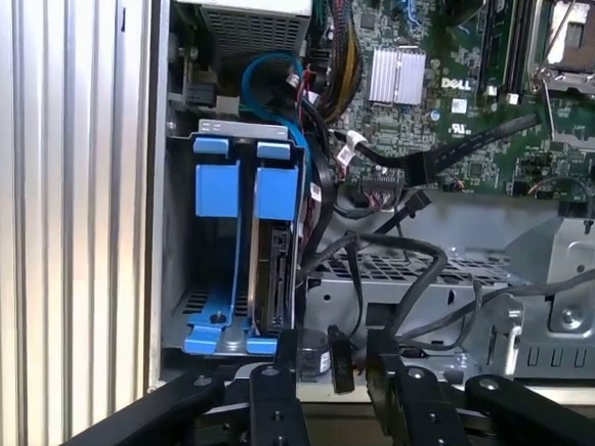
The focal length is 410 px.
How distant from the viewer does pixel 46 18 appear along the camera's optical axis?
325mm

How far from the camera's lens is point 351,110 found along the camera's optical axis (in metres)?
0.335

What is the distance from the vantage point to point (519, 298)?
0.290m

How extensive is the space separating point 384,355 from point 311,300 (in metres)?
0.151

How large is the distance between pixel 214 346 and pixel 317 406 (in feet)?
0.205

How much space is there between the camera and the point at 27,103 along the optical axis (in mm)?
332

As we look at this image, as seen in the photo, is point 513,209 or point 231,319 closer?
point 231,319

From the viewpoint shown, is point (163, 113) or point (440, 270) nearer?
point (163, 113)

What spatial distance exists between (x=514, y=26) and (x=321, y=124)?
191 mm

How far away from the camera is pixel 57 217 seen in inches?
13.66

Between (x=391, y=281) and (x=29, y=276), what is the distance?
12.10 inches

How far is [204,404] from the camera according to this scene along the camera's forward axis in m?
0.101

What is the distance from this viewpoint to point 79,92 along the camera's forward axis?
33.5 centimetres

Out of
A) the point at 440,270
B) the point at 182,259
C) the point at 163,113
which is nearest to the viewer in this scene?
the point at 163,113

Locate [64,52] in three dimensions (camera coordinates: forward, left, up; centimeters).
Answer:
(33.0, 19.2, 14.0)

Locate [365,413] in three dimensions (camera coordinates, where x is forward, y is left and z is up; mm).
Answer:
(213, -36, -101)

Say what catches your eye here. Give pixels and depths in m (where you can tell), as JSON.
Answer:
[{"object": "perforated cage", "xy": [382, 268], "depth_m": 0.319}, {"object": "black wire connector", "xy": [340, 358]}, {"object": "disk", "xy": [270, 277], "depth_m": 0.218}]

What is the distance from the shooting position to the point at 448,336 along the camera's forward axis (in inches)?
11.11
